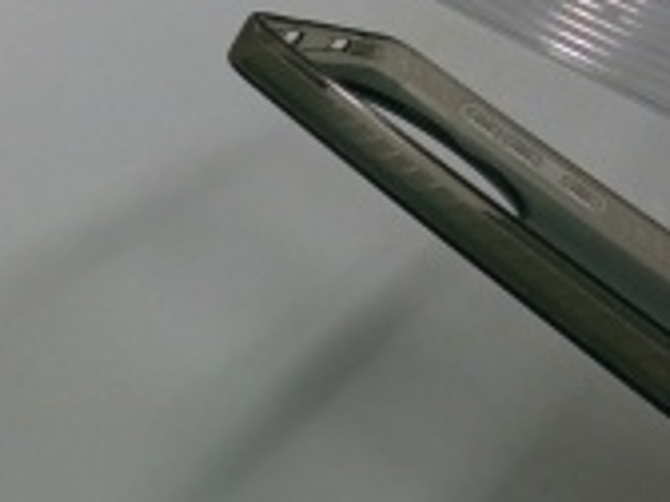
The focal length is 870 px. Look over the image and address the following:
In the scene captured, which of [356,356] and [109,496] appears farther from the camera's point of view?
[356,356]

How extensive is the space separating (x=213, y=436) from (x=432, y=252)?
3.86 inches

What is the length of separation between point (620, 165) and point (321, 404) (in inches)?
6.22

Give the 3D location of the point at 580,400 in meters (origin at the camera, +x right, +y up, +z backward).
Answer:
(0.070, -0.042, -0.263)

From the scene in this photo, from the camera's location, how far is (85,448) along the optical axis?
229 mm

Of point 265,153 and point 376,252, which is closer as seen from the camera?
point 376,252

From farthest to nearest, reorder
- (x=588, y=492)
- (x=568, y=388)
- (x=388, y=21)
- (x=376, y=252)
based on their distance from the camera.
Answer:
(x=388, y=21) → (x=376, y=252) → (x=568, y=388) → (x=588, y=492)

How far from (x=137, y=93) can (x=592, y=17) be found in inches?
7.67

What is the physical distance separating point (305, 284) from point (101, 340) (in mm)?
65

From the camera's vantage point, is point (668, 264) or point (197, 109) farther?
point (197, 109)

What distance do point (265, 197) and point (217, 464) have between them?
0.326 feet

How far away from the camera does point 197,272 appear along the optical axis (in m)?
0.272

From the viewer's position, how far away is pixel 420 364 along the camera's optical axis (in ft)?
0.860

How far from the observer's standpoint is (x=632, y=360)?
0.143 m

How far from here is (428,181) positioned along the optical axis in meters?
0.151

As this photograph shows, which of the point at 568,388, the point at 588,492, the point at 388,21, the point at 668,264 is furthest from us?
the point at 388,21

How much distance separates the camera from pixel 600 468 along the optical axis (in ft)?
0.821

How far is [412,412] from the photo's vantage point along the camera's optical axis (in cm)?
25.2

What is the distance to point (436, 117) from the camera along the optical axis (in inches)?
8.13

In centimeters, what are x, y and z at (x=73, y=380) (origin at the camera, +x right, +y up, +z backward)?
(-7.4, -3.6, -24.0)

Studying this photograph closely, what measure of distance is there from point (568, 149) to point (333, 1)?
0.400 feet

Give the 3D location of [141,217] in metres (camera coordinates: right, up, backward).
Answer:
(-0.064, 0.011, -0.283)

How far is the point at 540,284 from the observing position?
5.75 inches
